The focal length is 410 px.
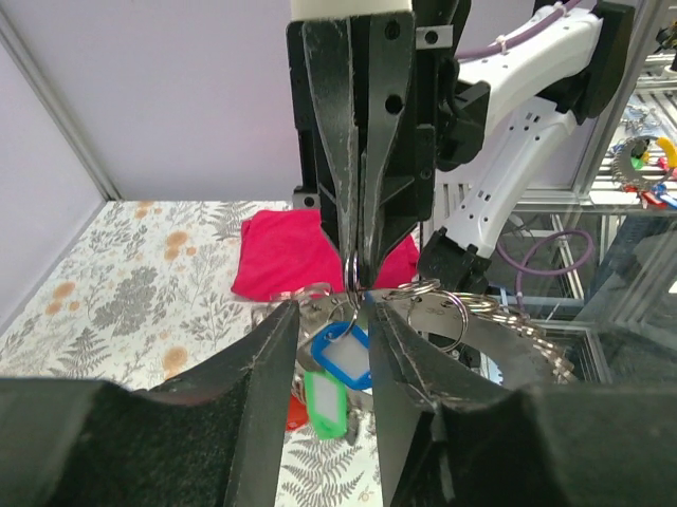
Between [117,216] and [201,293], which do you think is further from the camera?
[117,216]

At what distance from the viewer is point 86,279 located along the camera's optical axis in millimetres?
770

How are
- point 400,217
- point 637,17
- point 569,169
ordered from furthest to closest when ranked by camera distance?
point 569,169 > point 637,17 > point 400,217

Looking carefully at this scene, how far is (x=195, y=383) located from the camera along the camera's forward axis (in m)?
0.074

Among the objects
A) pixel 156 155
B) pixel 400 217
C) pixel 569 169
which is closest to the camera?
pixel 400 217

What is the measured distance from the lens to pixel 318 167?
212mm

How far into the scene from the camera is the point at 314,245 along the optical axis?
0.741 metres

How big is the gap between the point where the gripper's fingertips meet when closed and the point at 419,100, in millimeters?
125

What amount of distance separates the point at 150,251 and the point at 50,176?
0.870ft

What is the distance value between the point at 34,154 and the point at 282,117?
0.488 metres

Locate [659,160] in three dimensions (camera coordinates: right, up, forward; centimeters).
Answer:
(64.1, 20.0, 81.8)

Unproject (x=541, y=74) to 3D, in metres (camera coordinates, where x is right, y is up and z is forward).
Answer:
(0.188, 0.174, 0.384)

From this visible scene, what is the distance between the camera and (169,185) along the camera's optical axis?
0.944 meters

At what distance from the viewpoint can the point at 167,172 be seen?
0.915 meters

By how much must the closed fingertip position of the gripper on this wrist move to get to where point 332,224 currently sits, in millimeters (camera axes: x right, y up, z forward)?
(-1, 36, 63)

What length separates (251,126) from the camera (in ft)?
2.643

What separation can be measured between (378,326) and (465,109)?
24.5 centimetres

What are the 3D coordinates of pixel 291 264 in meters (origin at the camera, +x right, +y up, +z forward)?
(-0.086, -0.009, 0.716)

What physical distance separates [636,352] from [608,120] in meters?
0.576

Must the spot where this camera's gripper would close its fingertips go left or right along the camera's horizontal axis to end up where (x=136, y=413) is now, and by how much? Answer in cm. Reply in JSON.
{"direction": "left", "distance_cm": 1.7}

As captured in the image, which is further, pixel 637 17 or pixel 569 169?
pixel 569 169

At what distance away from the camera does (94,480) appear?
36 mm

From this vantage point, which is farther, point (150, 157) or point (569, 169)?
point (150, 157)

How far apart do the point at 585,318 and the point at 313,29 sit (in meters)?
1.170

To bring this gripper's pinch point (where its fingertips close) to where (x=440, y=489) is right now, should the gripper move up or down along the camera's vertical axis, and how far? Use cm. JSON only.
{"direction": "down", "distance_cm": 1.8}

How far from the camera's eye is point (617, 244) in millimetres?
974

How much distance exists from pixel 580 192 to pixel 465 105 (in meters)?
0.600
